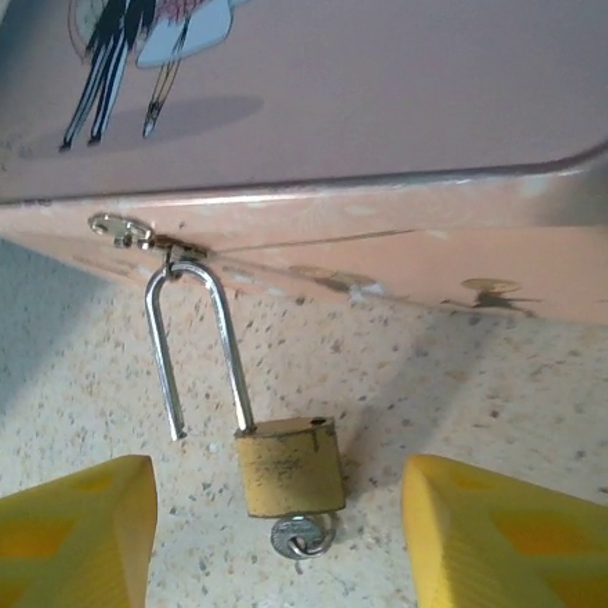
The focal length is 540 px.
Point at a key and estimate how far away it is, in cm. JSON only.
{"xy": [303, 538], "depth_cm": 16.3}
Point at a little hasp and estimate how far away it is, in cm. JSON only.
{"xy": [133, 234], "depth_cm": 14.6}
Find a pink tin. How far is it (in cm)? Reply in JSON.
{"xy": [448, 69], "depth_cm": 8.8}
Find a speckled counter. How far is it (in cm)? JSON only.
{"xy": [545, 387], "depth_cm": 14.2}
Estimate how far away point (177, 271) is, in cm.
15.6
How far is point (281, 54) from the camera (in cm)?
11.4
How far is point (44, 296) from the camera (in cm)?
30.0
